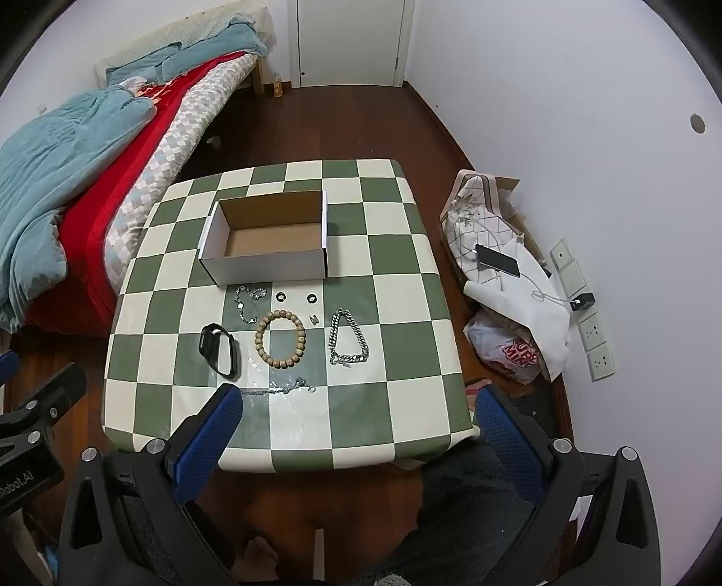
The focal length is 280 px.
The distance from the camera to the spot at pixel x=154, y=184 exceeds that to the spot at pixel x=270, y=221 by 8 centimetres.
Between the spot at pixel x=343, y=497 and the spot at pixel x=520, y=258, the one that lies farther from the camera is the spot at pixel x=520, y=258.
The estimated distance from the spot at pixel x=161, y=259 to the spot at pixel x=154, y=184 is 29 centimetres.
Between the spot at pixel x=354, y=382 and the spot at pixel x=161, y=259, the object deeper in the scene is the spot at pixel x=161, y=259.
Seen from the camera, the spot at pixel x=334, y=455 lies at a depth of 29 centimetres.
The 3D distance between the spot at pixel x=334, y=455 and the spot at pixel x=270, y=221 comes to 36 centimetres.
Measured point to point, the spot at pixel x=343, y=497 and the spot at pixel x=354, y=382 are 49 centimetres apart.
